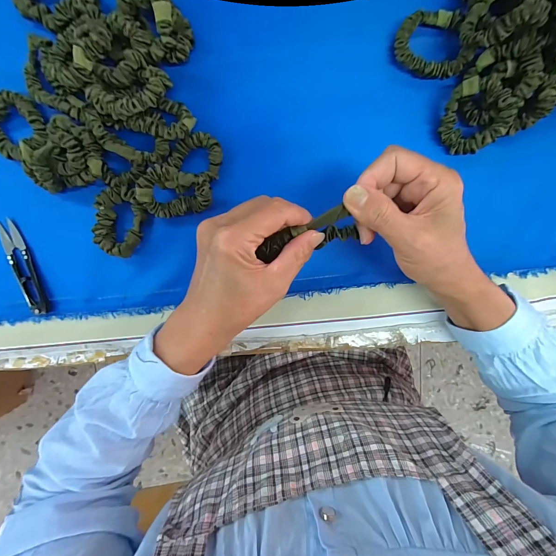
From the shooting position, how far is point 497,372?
0.926 feet

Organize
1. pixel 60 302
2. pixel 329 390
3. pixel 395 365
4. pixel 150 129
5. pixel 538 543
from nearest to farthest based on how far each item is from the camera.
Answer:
pixel 538 543
pixel 150 129
pixel 60 302
pixel 329 390
pixel 395 365

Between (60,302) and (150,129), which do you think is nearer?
(150,129)

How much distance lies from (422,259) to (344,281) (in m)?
0.113

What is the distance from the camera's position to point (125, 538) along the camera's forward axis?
23.3cm

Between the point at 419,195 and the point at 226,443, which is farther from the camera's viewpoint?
the point at 226,443

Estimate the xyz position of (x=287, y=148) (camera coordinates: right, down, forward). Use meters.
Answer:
(0.013, -0.158, 0.361)

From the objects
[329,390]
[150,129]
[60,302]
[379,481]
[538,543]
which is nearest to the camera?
[538,543]

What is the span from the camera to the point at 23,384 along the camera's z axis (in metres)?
0.979

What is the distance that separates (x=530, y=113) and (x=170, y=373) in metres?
0.403

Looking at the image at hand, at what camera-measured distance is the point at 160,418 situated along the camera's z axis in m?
0.247

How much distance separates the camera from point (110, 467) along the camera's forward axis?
0.792 ft

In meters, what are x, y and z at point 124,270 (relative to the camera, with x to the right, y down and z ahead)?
(-0.167, -0.007, 0.325)

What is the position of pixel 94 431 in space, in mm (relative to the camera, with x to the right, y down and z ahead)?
(-146, 124, 232)

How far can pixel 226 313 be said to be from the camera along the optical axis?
0.214 meters

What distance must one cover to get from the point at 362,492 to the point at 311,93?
392 millimetres

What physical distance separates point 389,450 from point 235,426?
0.717 ft

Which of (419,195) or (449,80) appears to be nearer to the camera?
(419,195)

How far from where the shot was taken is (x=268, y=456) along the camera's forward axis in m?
0.243

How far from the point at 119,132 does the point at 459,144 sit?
340 mm

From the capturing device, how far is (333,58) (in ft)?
1.047

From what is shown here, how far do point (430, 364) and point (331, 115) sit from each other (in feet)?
3.351

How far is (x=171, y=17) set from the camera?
0.868ft
